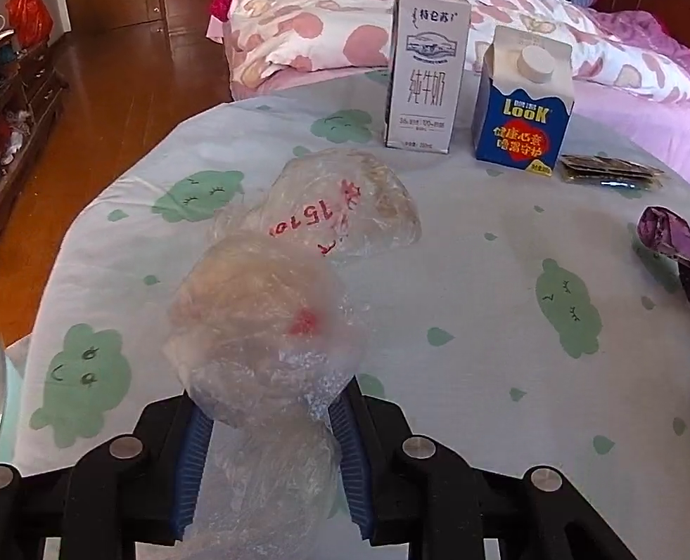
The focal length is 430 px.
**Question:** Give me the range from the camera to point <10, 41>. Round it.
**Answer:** 111cm

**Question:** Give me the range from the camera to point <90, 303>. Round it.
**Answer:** 20cm

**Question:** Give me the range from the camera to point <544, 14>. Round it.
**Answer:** 127cm

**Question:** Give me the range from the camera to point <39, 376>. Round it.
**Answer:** 17cm

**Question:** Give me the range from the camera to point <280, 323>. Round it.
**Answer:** 9cm

